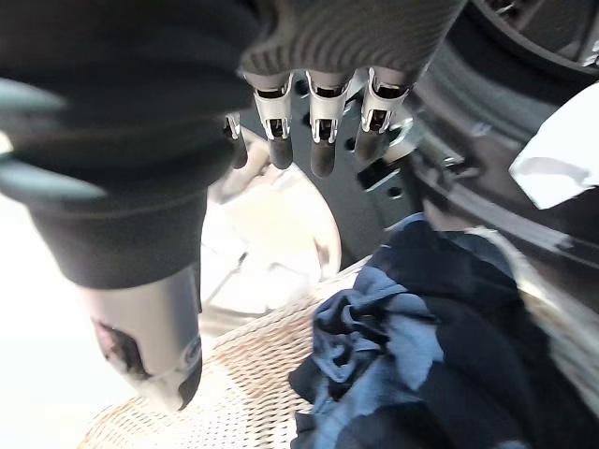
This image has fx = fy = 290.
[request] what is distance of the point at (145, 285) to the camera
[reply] 7 cm from the camera.
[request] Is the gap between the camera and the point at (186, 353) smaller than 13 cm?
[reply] yes
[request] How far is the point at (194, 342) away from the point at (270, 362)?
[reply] About 24 cm.
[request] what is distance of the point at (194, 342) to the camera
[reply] 8 cm from the camera.
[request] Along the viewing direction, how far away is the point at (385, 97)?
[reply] Maybe 12 cm.
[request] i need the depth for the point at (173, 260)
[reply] Maybe 7 cm.
